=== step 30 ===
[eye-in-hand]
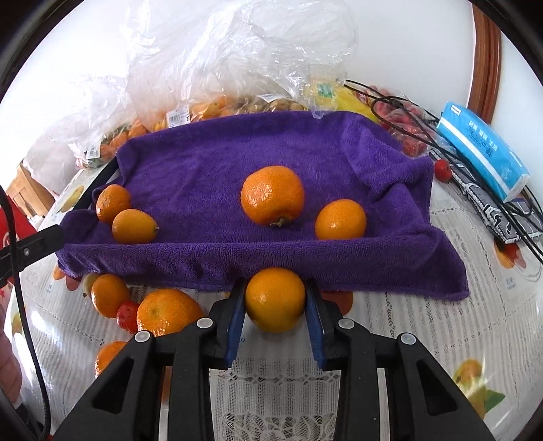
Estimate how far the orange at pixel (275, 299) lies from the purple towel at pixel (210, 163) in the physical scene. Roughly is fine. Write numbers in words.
Eighteen centimetres.

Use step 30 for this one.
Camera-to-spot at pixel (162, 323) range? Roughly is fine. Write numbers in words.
Nine centimetres.

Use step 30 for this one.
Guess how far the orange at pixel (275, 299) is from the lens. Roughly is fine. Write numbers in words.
Nine centimetres.

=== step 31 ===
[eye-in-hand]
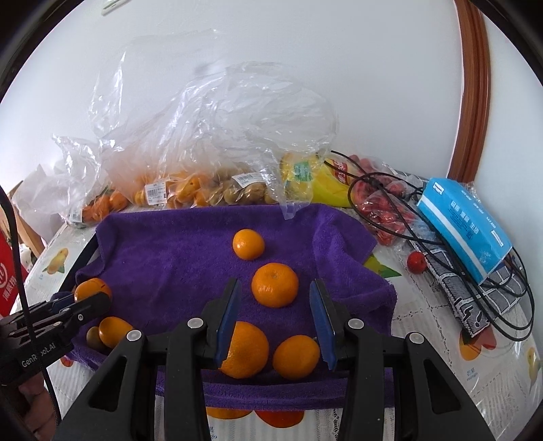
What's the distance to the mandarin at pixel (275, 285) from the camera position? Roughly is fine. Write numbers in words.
Seventeen centimetres.

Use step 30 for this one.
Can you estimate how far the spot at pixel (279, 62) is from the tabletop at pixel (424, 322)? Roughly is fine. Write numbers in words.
Twenty-eight centimetres.

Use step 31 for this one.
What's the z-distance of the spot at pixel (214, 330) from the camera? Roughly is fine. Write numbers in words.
Seven centimetres.

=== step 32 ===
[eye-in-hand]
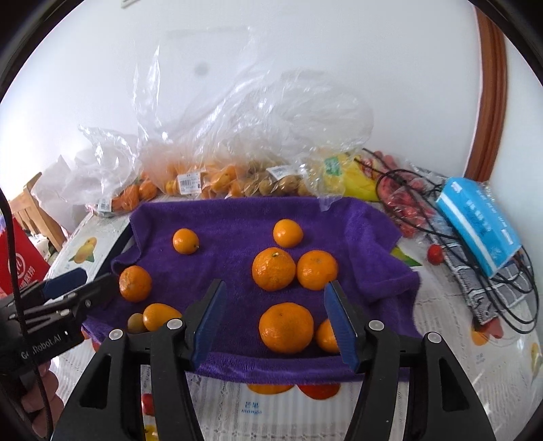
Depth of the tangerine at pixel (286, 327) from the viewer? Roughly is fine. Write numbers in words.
Fourteen centimetres.

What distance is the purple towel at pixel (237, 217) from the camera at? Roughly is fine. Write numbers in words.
Twenty-nine centimetres.

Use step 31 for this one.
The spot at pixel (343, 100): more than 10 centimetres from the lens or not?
Yes.

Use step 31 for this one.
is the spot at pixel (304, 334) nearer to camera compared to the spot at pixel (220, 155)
Yes.

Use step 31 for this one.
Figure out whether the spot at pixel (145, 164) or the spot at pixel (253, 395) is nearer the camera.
The spot at pixel (253, 395).

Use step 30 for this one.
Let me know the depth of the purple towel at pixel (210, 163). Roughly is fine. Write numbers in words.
Twenty-two centimetres.

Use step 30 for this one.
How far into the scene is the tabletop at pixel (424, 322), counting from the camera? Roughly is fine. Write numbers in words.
Ten centimetres.

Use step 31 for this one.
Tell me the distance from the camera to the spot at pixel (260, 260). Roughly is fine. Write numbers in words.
Twenty-three centimetres.

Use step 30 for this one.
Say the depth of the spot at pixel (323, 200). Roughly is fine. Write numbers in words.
Seventeen centimetres.

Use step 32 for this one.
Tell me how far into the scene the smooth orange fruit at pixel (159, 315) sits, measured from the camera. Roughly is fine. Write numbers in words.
Sixteen centimetres.

